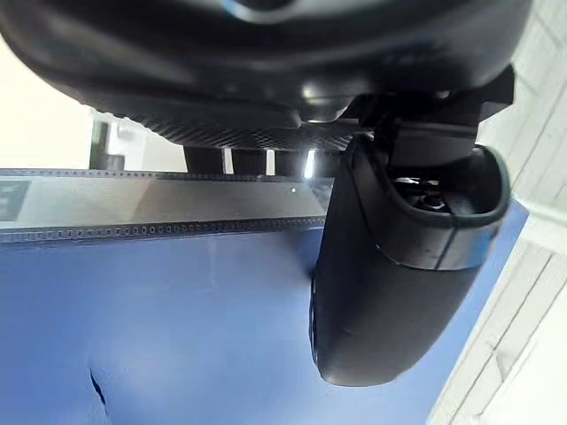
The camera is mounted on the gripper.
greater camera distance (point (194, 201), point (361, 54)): point (194, 201)
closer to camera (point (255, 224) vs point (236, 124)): point (236, 124)
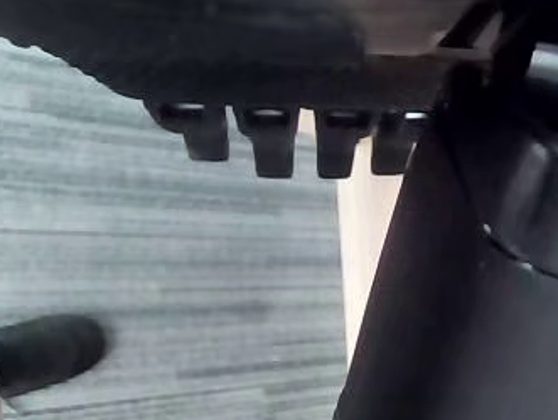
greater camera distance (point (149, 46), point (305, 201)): point (305, 201)
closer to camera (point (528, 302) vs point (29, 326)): point (528, 302)
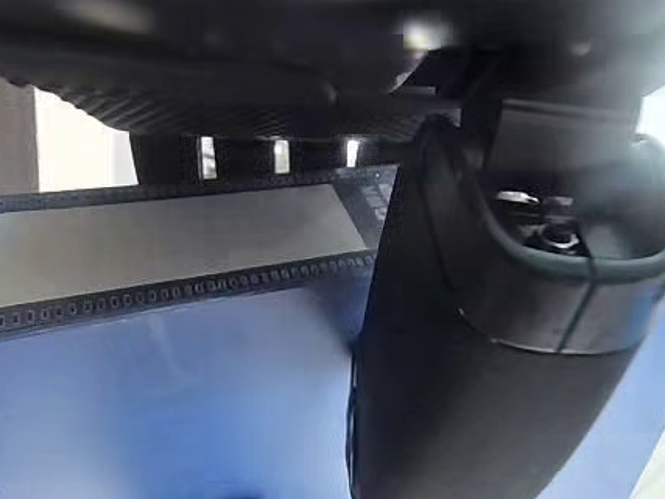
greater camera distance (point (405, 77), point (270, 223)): point (270, 223)
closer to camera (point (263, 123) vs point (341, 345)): point (263, 123)
